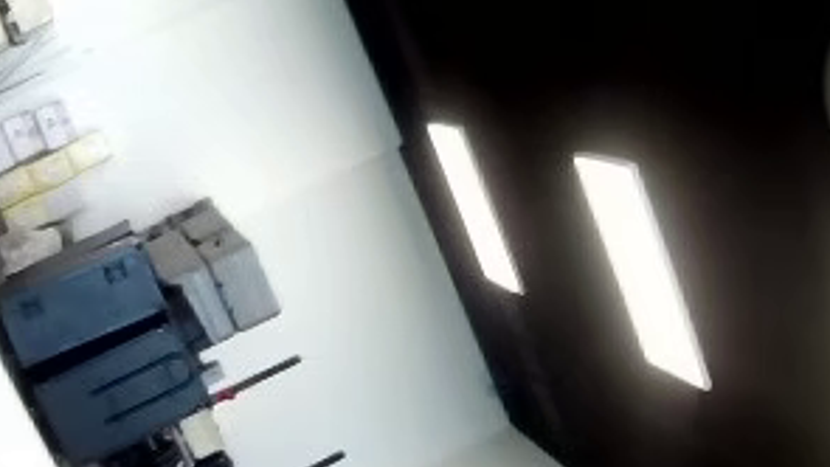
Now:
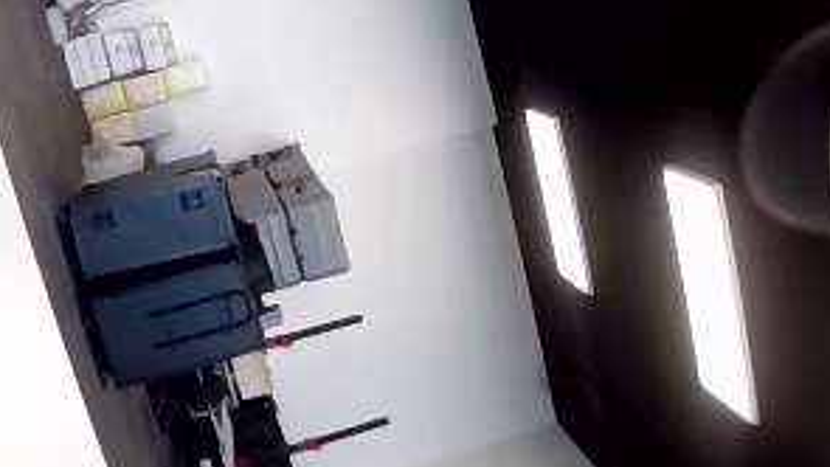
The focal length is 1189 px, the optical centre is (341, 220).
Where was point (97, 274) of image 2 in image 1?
[34, 361]
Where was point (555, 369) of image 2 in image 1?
[499, 373]
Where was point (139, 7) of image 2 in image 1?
[31, 88]
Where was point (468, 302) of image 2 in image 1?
[402, 323]
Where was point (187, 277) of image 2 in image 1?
[123, 348]
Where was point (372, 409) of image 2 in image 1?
[326, 445]
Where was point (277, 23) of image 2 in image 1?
[166, 82]
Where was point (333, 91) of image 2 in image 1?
[233, 139]
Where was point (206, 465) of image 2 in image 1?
out of view
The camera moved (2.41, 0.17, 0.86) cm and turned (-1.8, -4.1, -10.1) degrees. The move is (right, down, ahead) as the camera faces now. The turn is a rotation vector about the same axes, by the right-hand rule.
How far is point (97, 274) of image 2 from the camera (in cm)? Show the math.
In image 1: (34, 361)
Lens distortion: too large to triangulate
Estimated depth ≈ 532.1 cm
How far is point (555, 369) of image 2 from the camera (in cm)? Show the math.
In image 1: (499, 373)
Lens distortion: small
Corrected for the turn = (499, 373) rotated by (1.8, 4.1, 10.1) degrees = (559, 370)
Parallax in x = 559 − 555 = 4 px, too small to triangulate
Estimated depth ≈ 871.2 cm
